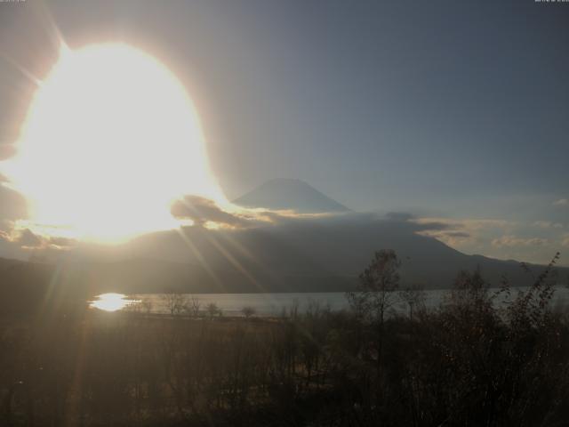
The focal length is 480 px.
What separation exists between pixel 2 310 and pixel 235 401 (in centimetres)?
1576

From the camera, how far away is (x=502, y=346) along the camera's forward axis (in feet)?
21.0

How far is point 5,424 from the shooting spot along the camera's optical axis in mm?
16016

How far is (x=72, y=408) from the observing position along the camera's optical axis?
18797mm

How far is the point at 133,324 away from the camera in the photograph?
25469 millimetres

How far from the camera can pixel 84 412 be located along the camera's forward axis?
18906 mm

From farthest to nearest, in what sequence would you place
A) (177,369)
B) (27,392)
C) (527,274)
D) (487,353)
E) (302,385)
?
(302,385) → (177,369) → (27,392) → (527,274) → (487,353)

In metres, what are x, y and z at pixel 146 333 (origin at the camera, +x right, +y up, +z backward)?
(-6.99, -6.04, -24.11)

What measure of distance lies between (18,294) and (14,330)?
10.7m

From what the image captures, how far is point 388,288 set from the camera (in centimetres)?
3469

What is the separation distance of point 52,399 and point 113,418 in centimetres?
237

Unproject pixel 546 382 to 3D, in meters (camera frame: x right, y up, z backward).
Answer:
(3.35, -2.17, -6.10)

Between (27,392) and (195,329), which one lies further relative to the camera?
(195,329)

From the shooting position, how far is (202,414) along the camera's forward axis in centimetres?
1927

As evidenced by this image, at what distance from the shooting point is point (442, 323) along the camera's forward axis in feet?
29.9

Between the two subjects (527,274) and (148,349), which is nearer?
(527,274)

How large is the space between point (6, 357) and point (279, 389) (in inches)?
492

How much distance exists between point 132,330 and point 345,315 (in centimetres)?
3122

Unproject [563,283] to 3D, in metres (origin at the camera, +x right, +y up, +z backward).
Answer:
(4.66, -1.17, -7.98)

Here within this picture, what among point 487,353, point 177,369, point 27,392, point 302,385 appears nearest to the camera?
point 487,353

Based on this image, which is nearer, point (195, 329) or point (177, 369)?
point (177, 369)

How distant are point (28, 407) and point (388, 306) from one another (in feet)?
81.6

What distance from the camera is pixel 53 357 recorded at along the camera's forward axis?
19688mm
